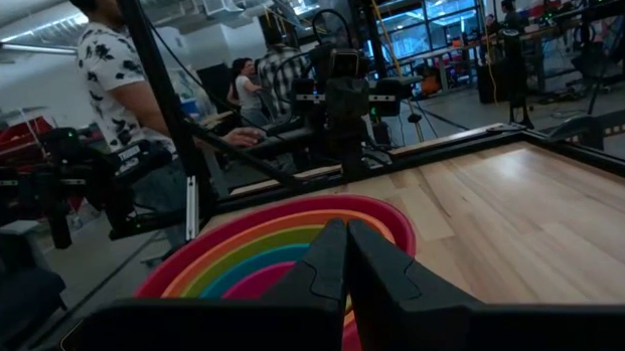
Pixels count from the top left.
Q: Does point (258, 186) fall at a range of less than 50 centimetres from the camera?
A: No.
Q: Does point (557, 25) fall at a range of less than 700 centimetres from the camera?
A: Yes.
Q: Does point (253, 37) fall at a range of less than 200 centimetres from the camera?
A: No.
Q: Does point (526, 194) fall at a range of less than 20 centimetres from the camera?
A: No.
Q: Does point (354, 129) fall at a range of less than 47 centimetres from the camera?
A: No.
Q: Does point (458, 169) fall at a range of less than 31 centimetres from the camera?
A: No.
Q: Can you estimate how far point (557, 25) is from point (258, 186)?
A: Roughly 433.7 centimetres.
